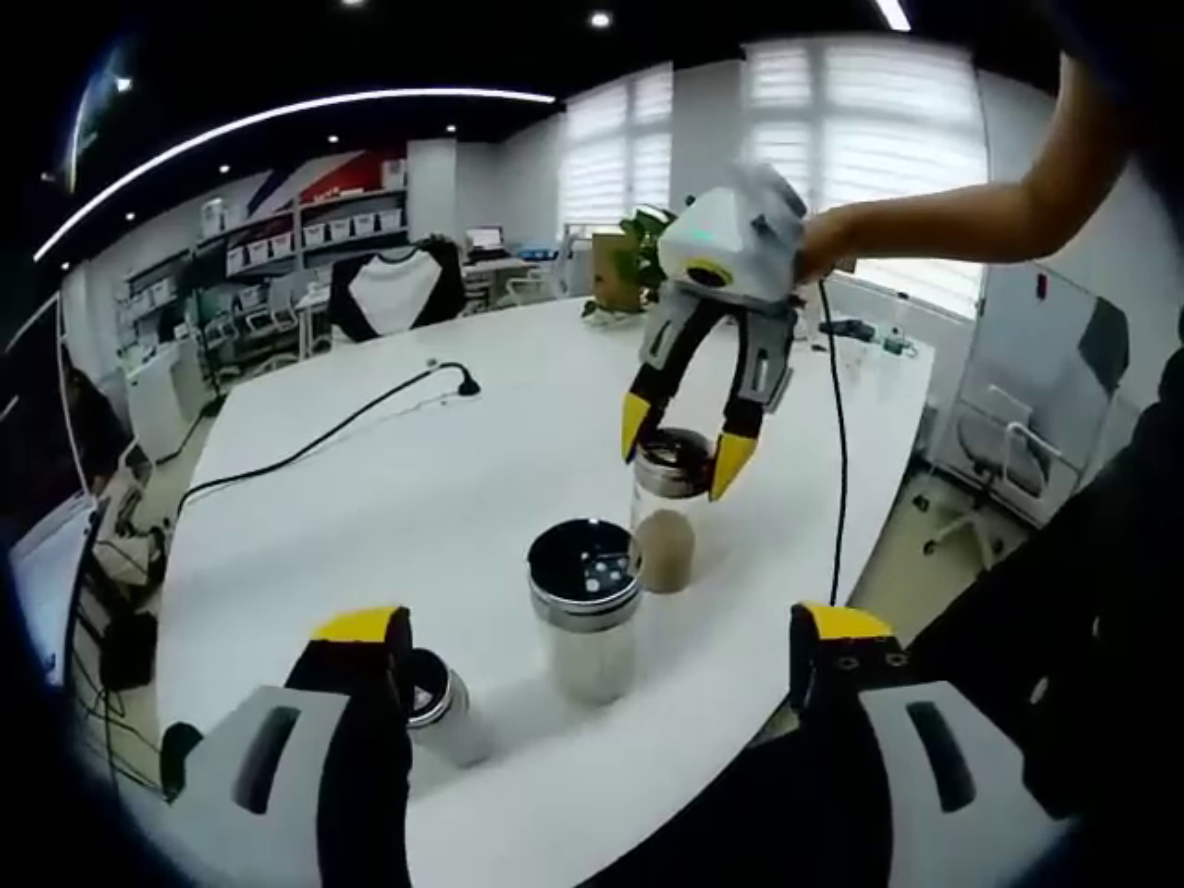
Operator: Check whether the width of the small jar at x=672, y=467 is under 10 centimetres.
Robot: yes
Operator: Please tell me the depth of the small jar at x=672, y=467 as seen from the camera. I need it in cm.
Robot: 24.4
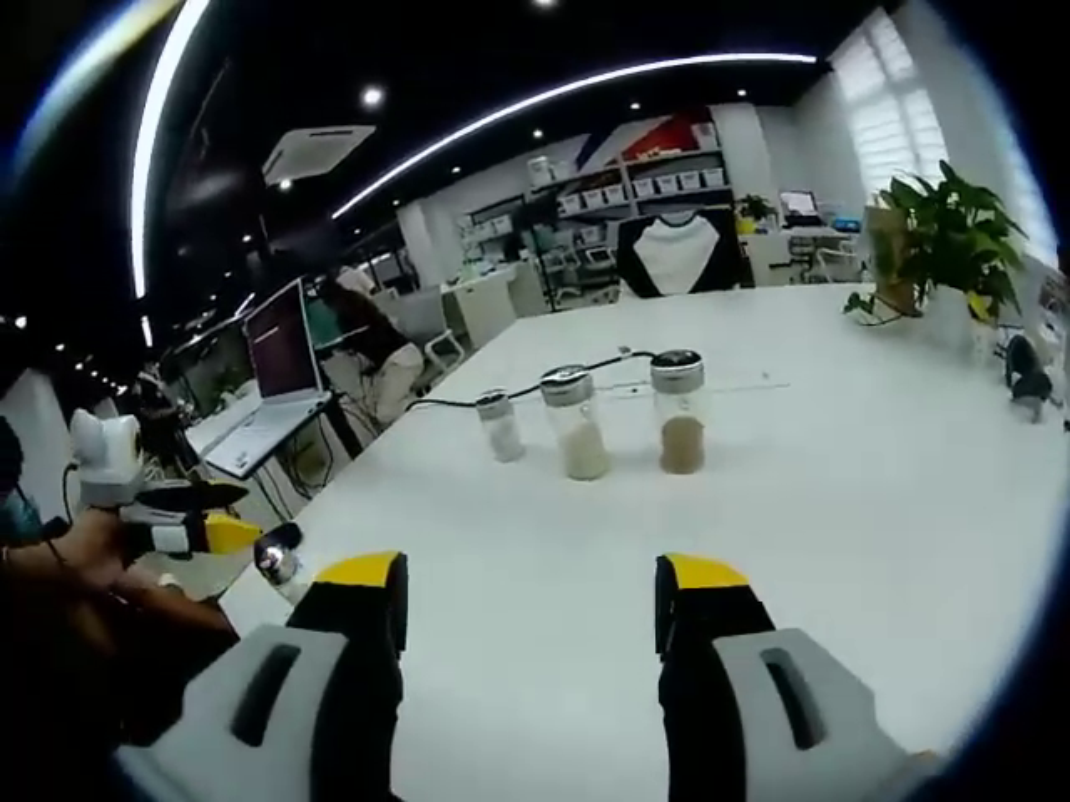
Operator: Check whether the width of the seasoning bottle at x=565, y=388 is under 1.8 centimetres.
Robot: no
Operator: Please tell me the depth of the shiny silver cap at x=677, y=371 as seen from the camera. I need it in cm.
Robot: 31.2
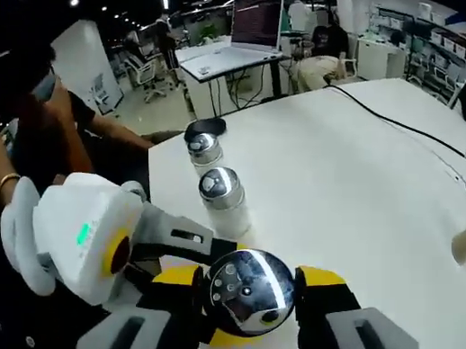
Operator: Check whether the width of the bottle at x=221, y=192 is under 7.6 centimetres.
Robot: yes
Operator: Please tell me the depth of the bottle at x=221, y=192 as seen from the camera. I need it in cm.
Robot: 18.8
